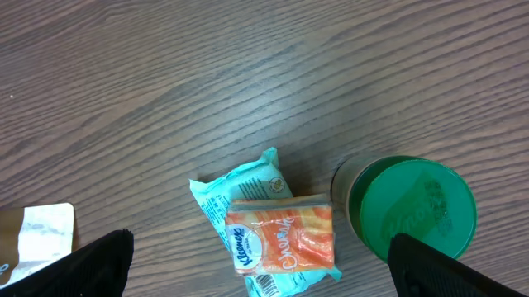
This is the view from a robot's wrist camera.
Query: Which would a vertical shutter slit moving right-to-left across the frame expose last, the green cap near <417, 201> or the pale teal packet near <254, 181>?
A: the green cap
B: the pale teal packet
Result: B
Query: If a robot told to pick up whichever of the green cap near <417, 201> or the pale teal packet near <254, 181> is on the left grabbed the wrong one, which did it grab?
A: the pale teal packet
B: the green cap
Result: B
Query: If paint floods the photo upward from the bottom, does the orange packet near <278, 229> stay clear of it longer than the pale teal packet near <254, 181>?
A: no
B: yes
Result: A
